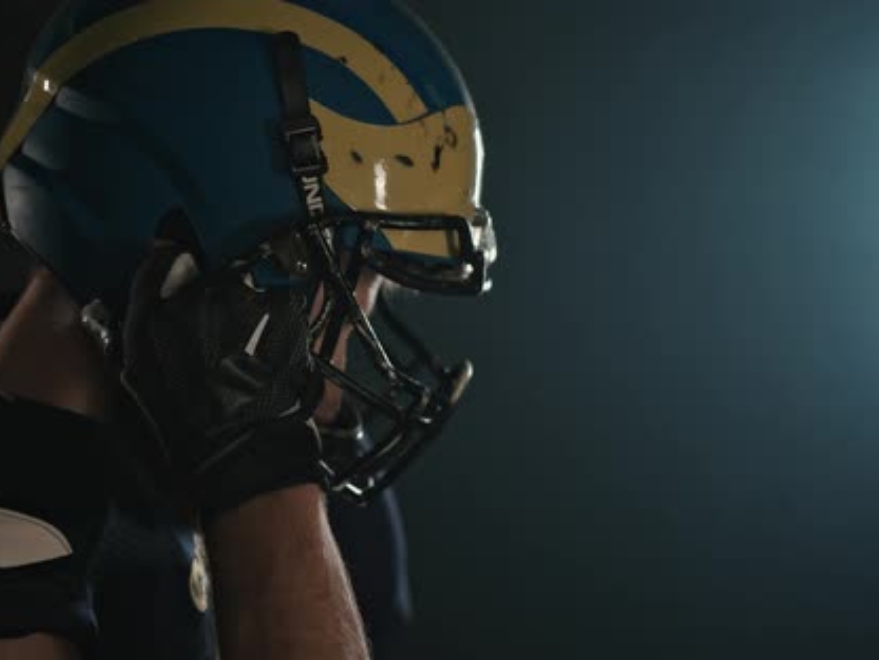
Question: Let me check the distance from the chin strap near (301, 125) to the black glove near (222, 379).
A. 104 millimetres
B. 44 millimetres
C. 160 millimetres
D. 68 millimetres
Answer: C. 160 millimetres

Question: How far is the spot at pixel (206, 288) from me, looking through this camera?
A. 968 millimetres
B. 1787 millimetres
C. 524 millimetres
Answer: A. 968 millimetres

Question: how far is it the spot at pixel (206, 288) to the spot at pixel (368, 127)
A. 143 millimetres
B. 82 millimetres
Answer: A. 143 millimetres

